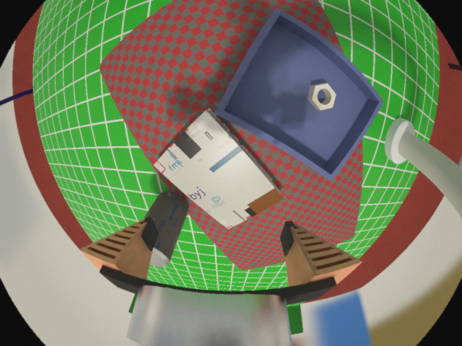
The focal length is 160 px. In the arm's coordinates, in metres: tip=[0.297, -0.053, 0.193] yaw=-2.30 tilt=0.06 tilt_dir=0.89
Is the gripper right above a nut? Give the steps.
Nut: at (328, 97)
Going straight down, the gripper lands at: (229, 160)
Gap right in the picture ≈ 0.128 m
Gap up in the picture ≈ 0.095 m
Picture right, in the arm's axes = (cos(yaw), sin(yaw)) = (cos(-2.30), sin(-2.30)) = (-0.666, -0.746)
Picture up, in the arm's axes = (-sin(yaw), cos(yaw)) = (0.746, -0.666)
Move = gap right · picture right + gap up · picture up = 0.128 · (-0.666, -0.746) + 0.095 · (0.746, -0.666) = (-0.014, -0.159) m
Target = tip + move = (0.297, -0.053) + (-0.014, -0.159) = (0.283, -0.212) m
Length of the move = √((-0.014)² + (-0.159)²) = 0.160 m
Lined up (within 0.02 m)? 0.160 ≥ 0.02, so no
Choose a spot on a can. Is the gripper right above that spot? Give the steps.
Can: at (167, 225)
Going straight down, the gripper lands at: (229, 160)
Gap right in the picture ≈ -0.087 m
Gap up in the picture ≈ -0.082 m
Picture right, in the arm's axes = (cos(yaw), sin(yaw)) = (cos(-2.30), sin(-2.30)) = (-0.666, -0.746)
Picture up, in the arm's axes = (-sin(yaw), cos(yaw)) = (0.746, -0.666)
Move = gap right · picture right + gap up · picture up = -0.087 · (-0.666, -0.746) + (-0.082) · (0.746, -0.666) = (-0.003, 0.120) m
Target = tip + move = (0.297, -0.053) + (-0.003, 0.120) = (0.294, 0.067) m
Length of the move = √((-0.003)² + 0.120²) = 0.120 m
Lined up (within 0.02 m)? 0.120 ≥ 0.02, so no
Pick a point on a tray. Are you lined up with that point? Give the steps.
Tray: at (287, 91)
Going straight down, the gripper lands at: (229, 160)
Gap right in the picture ≈ 0.073 m
Gap up in the picture ≈ 0.094 m
Picture right, in the arm's axes = (cos(yaw), sin(yaw)) = (cos(-2.30), sin(-2.30)) = (-0.666, -0.746)
Picture up, in the arm's axes = (-sin(yaw), cos(yaw)) = (0.746, -0.666)
Move = gap right · picture right + gap up · picture up = 0.073 · (-0.666, -0.746) + 0.094 · (0.746, -0.666) = (0.022, -0.117) m
Target = tip + move = (0.297, -0.053) + (0.022, -0.117) = (0.319, -0.170) m
Length of the move = √(0.022² + (-0.117)²) = 0.119 m
Lined up (within 0.02 m)? 0.119 ≥ 0.02, so no
